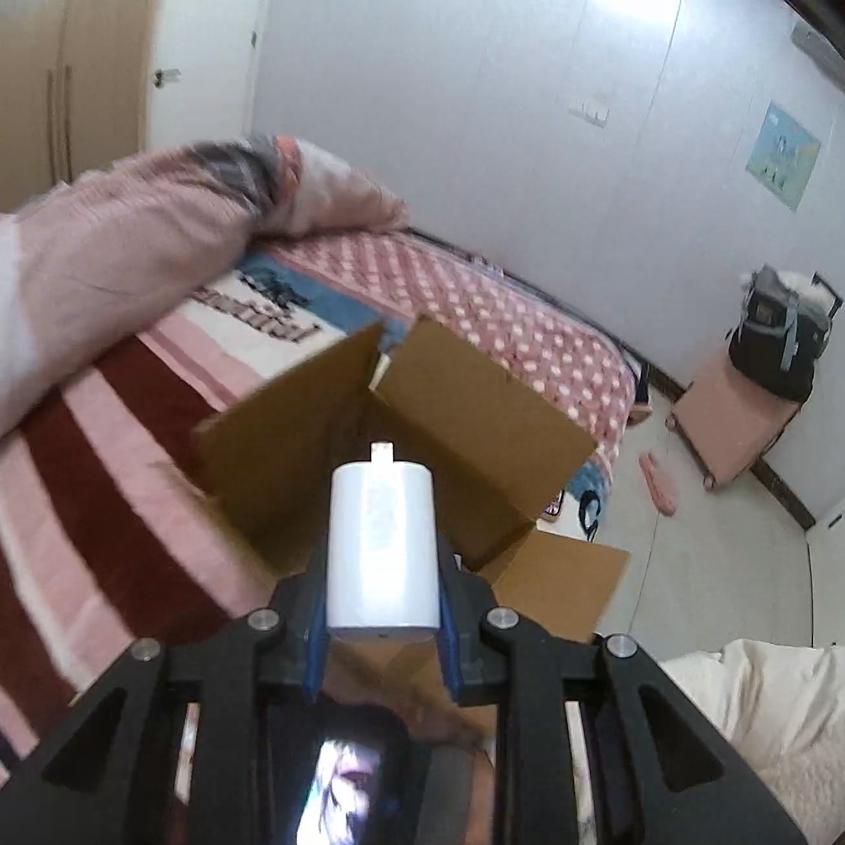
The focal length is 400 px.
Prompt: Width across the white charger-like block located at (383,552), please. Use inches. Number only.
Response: 1

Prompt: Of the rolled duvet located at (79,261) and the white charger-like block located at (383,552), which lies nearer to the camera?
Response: white charger-like block

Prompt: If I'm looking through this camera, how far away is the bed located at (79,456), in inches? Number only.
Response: 13

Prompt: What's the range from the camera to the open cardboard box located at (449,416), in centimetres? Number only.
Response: 27

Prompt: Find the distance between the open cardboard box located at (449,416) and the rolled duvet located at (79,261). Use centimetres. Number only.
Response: 50

